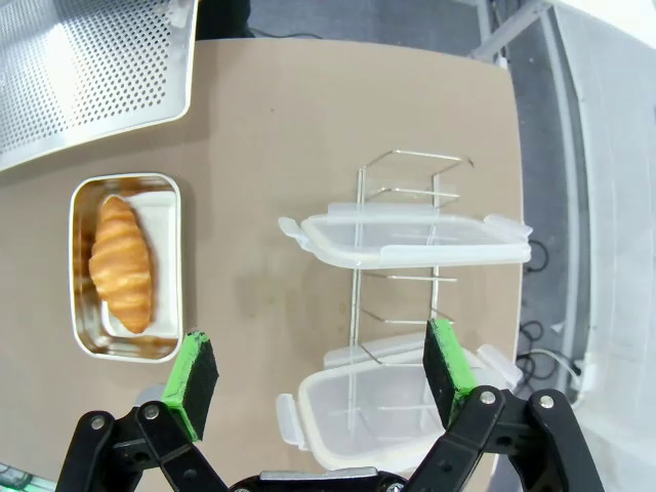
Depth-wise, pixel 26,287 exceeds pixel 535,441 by 28.6 cm.
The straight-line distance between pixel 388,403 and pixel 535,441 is 33.8 cm.
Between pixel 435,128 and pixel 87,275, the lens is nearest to pixel 87,275.
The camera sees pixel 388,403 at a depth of 39.7 cm.
